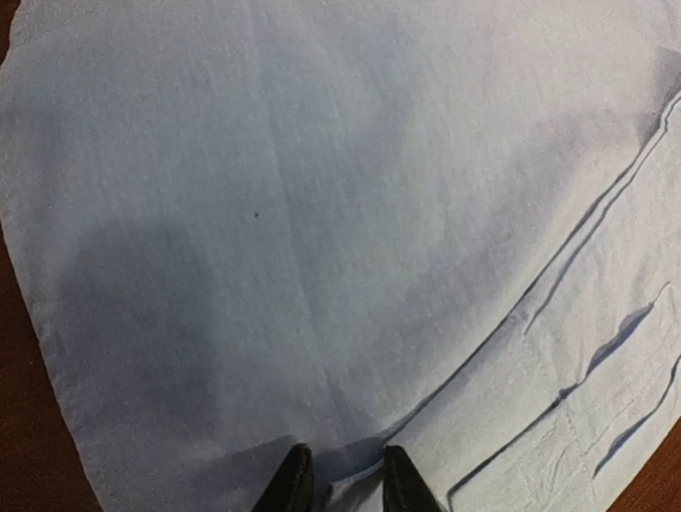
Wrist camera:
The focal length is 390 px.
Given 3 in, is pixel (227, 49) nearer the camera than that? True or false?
False
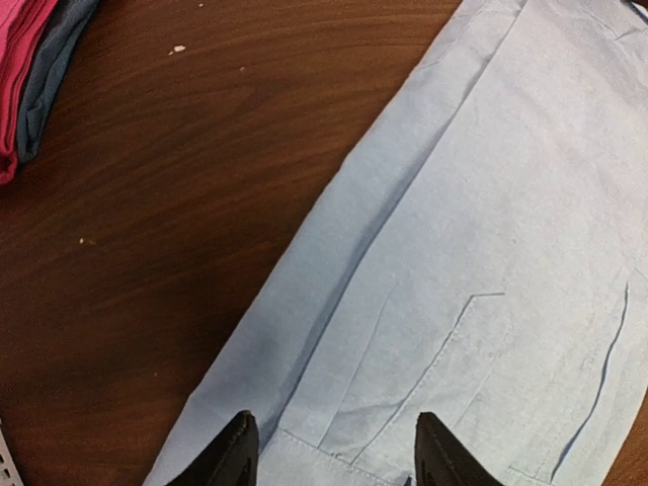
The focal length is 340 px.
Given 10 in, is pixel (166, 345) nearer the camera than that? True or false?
True
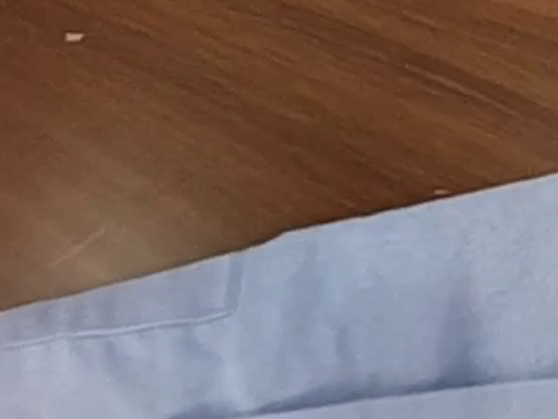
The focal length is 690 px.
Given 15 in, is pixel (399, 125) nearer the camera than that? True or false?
True
